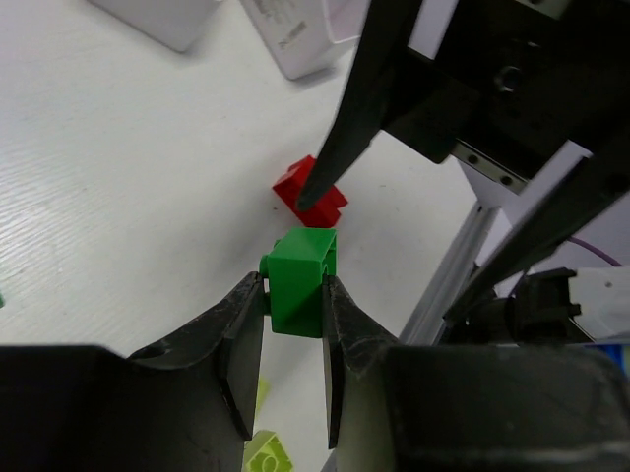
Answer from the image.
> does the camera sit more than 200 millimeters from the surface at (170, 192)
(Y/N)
Y
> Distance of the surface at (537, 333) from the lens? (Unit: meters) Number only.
0.439
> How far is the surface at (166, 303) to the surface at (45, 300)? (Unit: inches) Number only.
2.9
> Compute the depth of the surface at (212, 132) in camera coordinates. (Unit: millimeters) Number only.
341
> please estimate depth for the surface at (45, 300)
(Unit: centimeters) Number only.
23.1
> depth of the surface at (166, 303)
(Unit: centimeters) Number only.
27.8
